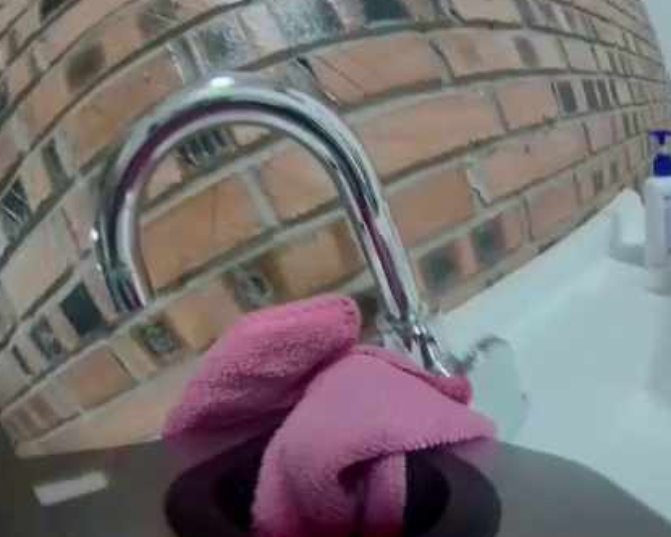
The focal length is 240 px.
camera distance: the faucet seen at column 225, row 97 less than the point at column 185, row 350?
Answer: yes
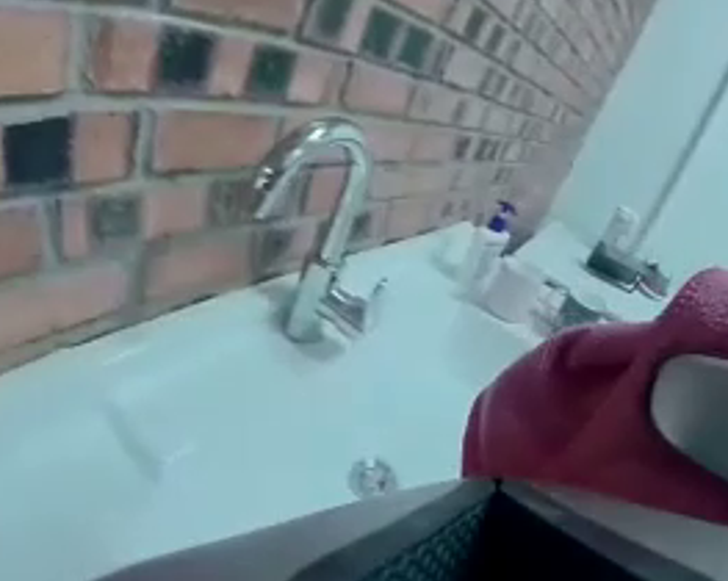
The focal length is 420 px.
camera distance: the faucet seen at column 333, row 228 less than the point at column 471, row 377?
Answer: yes
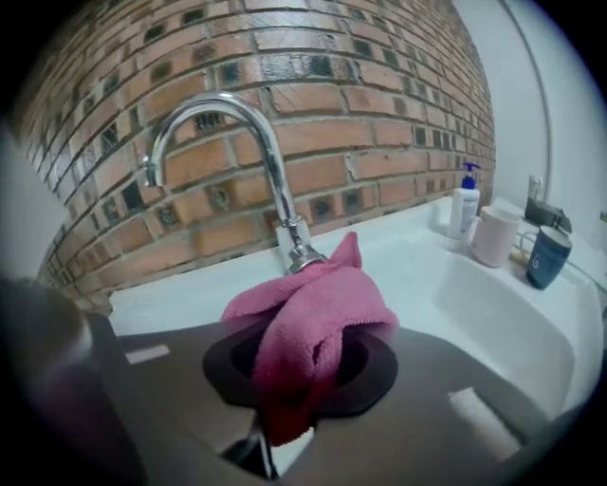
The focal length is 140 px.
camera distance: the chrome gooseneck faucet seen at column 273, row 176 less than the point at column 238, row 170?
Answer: yes
